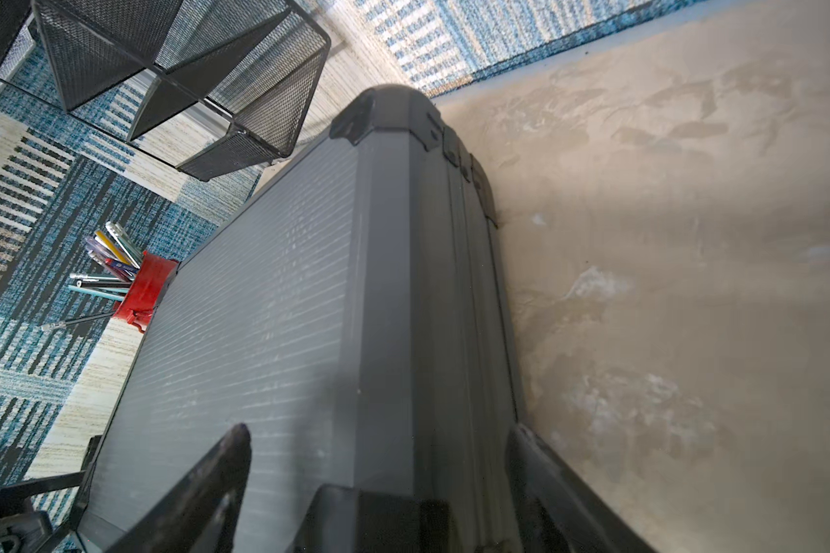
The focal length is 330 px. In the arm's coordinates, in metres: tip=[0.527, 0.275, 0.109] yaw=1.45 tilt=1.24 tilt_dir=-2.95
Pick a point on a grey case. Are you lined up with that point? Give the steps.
Grey case: pixel (327, 331)
Where the gripper would land if it went straight down: (381, 445)
Offset right in the image ≈ -0.013 m
Offset up in the image ≈ 0.033 m
Image right, in the arm's axes = (cos(yaw), sin(yaw)) = (cos(1.45), sin(1.45)) = (0.121, 0.993)
Image up, in the arm's axes = (-sin(yaw), cos(yaw)) = (-0.993, 0.121)
Move = offset right × image right + offset up × image up = -0.013 × (0.121, 0.993) + 0.033 × (-0.993, 0.121) = (-0.034, -0.009) m
Target = tip + move = (0.527, 0.275) + (-0.034, -0.009) = (0.493, 0.266) m
Length of the move = √((-0.034)² + (-0.009)²) = 0.035 m
Lined up (within 0.02 m)? 0.035 ≥ 0.02, so no
